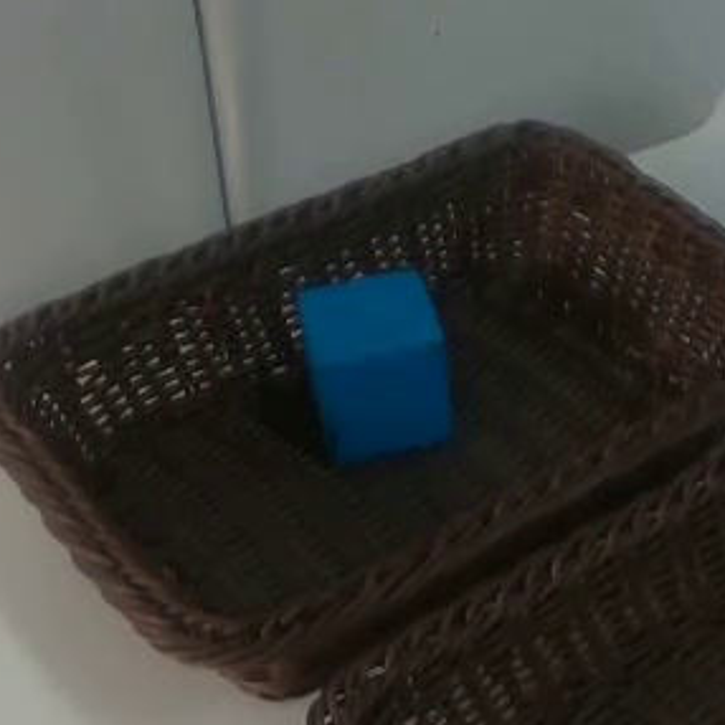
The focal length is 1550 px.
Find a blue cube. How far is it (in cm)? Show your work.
Position in the image: (371, 330)
Endpoints: (360, 277), (395, 451)
Size in the image = sqrt((395 - 360)^2 + (451 - 277)^2) = 177 px
Real size ≈ 6.8 cm
Depth = focal length * real size / size in the image = 1550 * 6.8 / 177 = 59.5 cm
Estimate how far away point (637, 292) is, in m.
0.658
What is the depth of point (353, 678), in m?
0.482
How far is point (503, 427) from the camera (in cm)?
62.7
